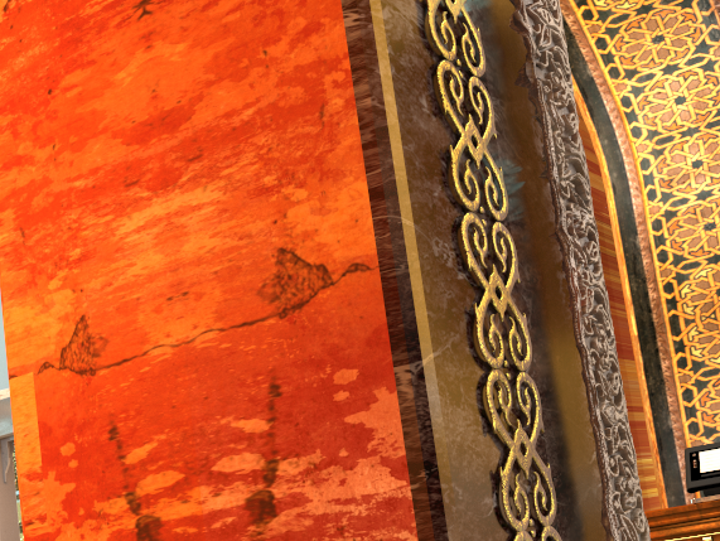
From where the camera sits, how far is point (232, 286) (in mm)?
2280

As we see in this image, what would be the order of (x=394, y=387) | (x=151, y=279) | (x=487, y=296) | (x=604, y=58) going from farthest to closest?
1. (x=604, y=58)
2. (x=151, y=279)
3. (x=487, y=296)
4. (x=394, y=387)

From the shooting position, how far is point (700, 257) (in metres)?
6.11

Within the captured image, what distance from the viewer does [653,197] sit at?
6330mm

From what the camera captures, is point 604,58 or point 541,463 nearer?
point 541,463

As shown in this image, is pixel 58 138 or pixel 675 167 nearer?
pixel 58 138

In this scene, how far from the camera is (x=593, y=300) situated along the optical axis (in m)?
2.56

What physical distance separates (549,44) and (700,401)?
3.89 metres

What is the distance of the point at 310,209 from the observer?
2186mm

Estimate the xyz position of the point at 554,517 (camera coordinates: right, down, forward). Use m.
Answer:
(0.43, 0.54, 2.26)

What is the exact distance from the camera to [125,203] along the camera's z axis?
2489 millimetres

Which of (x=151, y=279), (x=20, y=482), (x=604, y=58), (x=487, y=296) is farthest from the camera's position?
(x=604, y=58)

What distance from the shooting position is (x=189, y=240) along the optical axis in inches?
93.1

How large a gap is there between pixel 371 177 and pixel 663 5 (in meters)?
4.35

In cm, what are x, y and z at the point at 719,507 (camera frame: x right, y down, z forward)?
(192, 125, 541)

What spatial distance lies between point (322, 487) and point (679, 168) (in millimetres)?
4718

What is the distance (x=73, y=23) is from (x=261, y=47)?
0.58m

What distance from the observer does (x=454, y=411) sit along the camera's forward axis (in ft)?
6.74

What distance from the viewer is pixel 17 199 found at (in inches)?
106

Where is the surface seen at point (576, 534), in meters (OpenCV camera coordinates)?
(0.50, 0.60, 2.36)

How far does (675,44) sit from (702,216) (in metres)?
0.99

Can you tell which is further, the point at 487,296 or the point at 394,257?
the point at 487,296

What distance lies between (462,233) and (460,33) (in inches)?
21.0
